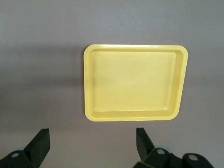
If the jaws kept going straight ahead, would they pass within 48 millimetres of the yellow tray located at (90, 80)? Yes
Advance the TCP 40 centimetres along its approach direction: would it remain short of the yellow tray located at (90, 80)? No
